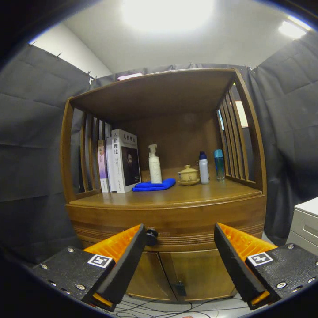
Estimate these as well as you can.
distance camera the closed drawer near (165, 221)
Report lengths in cm. Answer: Around 30.2 cm
230 cm — is the spot at (261, 108) closer than that to the camera? Return a boolean. Answer: True
Which has the larger depth value, the spot at (195, 121) or the spot at (145, 261)? Answer: The spot at (195, 121)
which one closer to camera, the spot at (186, 206) or the spot at (221, 245)? Answer: The spot at (221, 245)
Between the closed drawer near (165, 221) and the spot at (84, 137), how far is it? Report lengths in cm. Answer: Around 44.5 cm
Quick check: how far is the spot at (261, 108) from the spot at (127, 122)? Report lengths in cm. Answer: Around 114.7 cm
